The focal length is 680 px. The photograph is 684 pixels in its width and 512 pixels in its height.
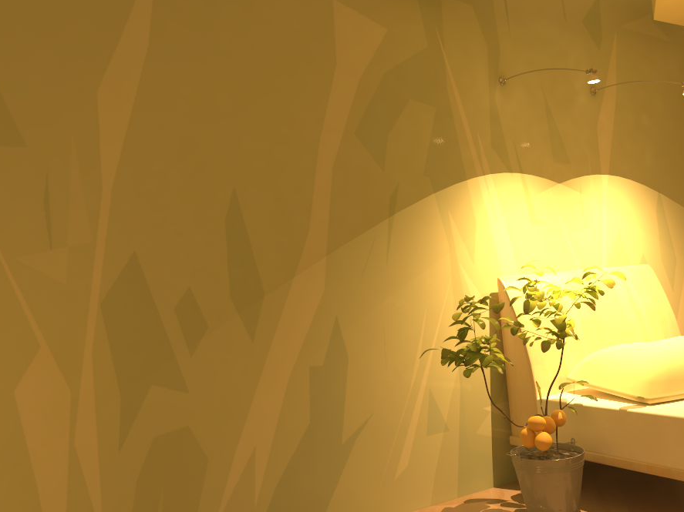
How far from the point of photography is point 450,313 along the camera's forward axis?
287 centimetres

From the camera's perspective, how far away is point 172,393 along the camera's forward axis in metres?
2.28

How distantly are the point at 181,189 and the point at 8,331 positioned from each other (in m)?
0.70

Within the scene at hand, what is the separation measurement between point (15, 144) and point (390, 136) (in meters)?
1.39

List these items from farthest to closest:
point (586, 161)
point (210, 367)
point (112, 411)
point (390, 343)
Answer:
1. point (586, 161)
2. point (390, 343)
3. point (210, 367)
4. point (112, 411)

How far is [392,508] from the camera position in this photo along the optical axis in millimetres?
2650

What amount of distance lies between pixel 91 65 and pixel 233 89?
483 millimetres

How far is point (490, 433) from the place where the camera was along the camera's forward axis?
2918mm

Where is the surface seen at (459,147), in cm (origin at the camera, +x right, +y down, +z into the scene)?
(51, -48, 298)

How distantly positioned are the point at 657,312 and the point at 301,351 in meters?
1.85

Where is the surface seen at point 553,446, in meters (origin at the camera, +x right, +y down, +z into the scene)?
(0.79, 0.72, 2.55)

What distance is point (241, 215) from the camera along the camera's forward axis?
2454mm

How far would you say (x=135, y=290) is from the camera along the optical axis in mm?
2253

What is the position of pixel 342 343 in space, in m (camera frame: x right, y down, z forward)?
(0.00, 0.33, 2.61)

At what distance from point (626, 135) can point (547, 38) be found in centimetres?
69

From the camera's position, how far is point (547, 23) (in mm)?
3316

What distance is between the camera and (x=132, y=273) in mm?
2252

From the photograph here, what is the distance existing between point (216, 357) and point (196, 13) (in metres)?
1.22

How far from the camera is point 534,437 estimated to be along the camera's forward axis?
2.36m

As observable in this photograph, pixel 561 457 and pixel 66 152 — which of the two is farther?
pixel 561 457

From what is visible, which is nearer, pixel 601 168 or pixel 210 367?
pixel 210 367

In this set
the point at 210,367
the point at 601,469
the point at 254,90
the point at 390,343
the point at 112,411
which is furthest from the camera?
the point at 601,469

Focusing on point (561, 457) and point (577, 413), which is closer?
point (561, 457)
